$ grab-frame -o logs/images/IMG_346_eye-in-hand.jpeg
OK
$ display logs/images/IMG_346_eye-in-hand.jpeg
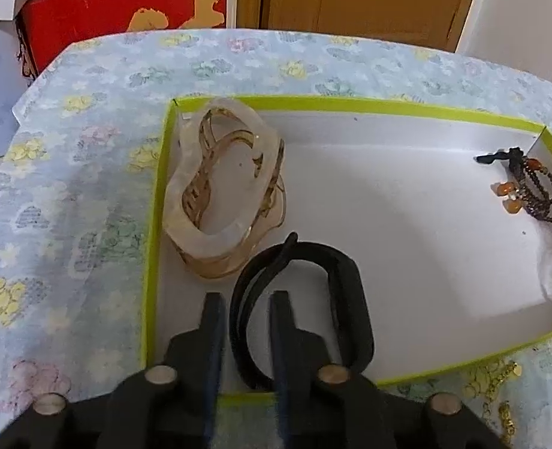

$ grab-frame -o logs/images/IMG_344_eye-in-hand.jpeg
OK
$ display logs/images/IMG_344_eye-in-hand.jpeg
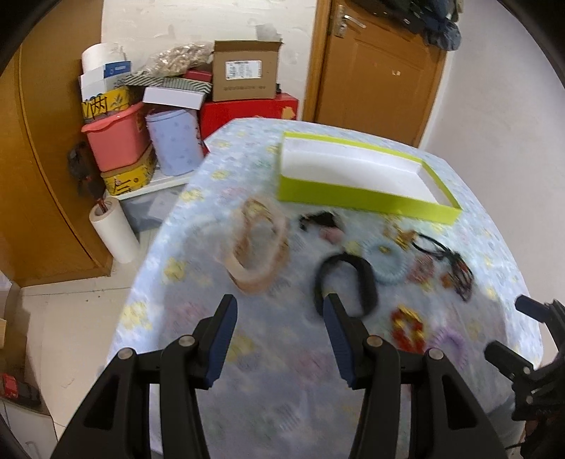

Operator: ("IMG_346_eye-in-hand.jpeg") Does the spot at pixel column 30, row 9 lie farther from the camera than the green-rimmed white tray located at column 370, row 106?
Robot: yes
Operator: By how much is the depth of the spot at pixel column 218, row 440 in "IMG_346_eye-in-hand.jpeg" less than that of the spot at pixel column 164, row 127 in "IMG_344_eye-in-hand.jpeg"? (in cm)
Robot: 46.9 cm
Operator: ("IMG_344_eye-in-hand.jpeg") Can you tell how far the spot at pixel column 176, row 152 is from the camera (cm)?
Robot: 67.5 cm
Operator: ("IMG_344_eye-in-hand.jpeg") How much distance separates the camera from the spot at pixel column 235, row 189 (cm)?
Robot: 26.2 cm
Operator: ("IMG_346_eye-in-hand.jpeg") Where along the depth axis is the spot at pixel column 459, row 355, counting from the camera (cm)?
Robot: 14.9 cm
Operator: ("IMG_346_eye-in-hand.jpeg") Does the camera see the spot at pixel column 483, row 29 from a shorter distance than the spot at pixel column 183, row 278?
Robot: no
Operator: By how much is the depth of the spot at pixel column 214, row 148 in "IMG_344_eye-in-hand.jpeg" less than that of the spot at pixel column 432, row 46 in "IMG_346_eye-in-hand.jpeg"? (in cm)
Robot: 83.7 cm
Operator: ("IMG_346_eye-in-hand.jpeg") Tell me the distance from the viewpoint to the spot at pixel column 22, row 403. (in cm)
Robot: 11.1 cm
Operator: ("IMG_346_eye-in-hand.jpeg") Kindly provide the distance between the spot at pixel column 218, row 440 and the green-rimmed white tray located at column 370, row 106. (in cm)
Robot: 19.1 cm
